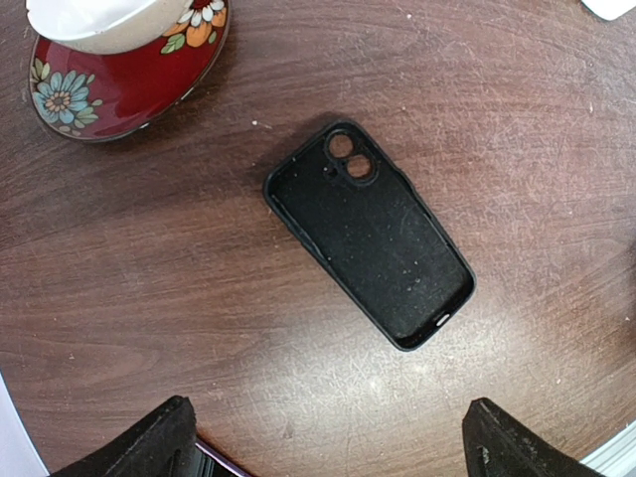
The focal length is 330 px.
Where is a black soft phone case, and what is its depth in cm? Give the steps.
Pixel: (372, 233)
Opposite edges: (330, 273), (417, 194)
Apparent size = √((417 − 330)² + (273 − 194)²) = 118 px
Physical size ≈ 7.8 cm
Distance = focal length × physical size / apparent size = 330 × 7.8 / 118 = 21.8 cm
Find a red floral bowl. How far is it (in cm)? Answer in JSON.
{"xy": [93, 98], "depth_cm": 17.4}
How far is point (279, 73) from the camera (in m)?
0.199
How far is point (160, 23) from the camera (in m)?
0.145
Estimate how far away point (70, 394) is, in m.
0.197
